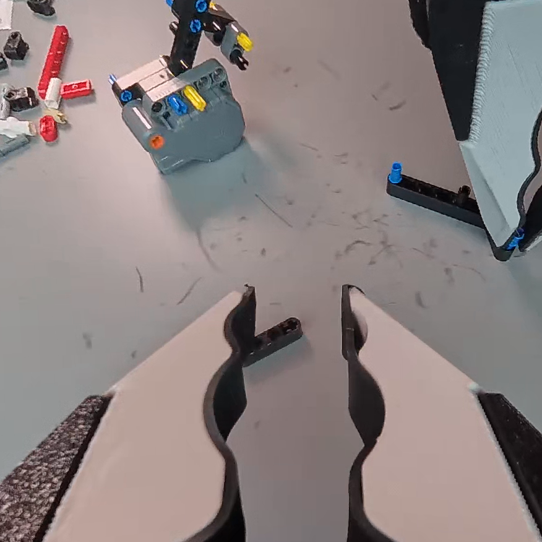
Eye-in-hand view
the spot at pixel (x=193, y=212) vs the spot at pixel (x=510, y=373), which is further away
[1] the spot at pixel (x=193, y=212)
[2] the spot at pixel (x=510, y=373)
[1]
the spot at pixel (x=75, y=36) vs the spot at pixel (x=523, y=422), which is further away
[1] the spot at pixel (x=75, y=36)
[2] the spot at pixel (x=523, y=422)
[1]
the spot at pixel (x=84, y=212) vs the spot at pixel (x=60, y=79), which is further away
[1] the spot at pixel (x=60, y=79)
[2] the spot at pixel (x=84, y=212)
[1]
